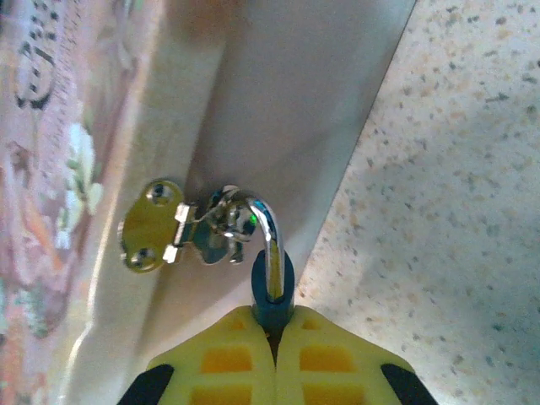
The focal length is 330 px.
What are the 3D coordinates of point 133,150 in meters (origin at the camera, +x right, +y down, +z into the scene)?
(-0.026, -0.011, 0.063)

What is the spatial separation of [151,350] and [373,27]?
11.6cm

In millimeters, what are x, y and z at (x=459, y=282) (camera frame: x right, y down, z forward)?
(57, 23, 100)

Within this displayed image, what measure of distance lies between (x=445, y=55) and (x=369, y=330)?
9.7cm

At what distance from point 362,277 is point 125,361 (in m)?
0.08

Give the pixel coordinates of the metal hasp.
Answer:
(153, 237)

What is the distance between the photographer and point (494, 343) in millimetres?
93

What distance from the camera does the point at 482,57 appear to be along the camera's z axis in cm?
9.8

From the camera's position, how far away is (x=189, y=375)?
0.197 ft

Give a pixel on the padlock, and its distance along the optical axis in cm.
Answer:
(273, 291), 7.8 cm

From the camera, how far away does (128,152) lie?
62 mm

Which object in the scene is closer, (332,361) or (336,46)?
(332,361)

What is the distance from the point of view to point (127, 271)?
0.07 meters

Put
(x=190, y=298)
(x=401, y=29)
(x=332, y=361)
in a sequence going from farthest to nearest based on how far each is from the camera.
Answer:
(x=401, y=29) > (x=190, y=298) > (x=332, y=361)

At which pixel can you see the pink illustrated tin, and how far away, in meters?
(261, 93), 0.079 meters

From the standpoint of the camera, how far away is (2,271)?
0.436 ft

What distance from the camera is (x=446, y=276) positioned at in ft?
0.34

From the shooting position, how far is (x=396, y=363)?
0.207 feet

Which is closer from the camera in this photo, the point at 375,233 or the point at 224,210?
the point at 224,210

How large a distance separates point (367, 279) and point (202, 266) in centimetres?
6.3
